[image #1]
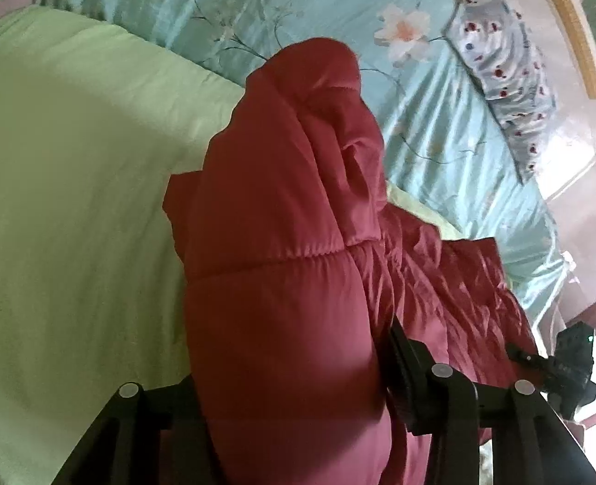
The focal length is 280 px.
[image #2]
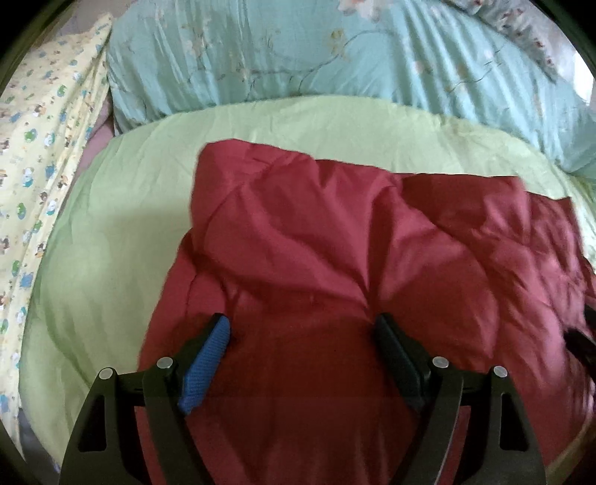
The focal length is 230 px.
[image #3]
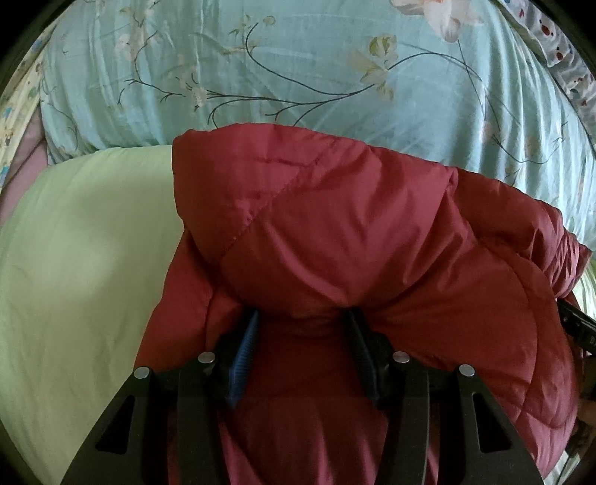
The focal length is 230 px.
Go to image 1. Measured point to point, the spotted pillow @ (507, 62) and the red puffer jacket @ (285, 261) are 70.0 cm apart.
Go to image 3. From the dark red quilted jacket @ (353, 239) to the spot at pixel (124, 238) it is 19.1 cm.
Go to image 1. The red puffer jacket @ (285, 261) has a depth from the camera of 8.1 cm.
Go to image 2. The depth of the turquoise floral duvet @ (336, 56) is 32.1 cm.
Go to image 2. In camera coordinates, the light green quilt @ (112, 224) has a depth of 28.1 cm.
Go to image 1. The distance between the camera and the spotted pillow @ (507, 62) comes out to 42.1 cm.
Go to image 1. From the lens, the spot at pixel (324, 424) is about 6.8 cm away.
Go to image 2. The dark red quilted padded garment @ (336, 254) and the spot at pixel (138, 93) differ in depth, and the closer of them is the dark red quilted padded garment @ (336, 254).
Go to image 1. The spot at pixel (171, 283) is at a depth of 21.3 cm.
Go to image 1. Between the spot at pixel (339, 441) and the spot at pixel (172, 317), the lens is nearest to the spot at pixel (339, 441).
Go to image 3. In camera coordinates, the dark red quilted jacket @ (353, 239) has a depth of 10.1 cm.
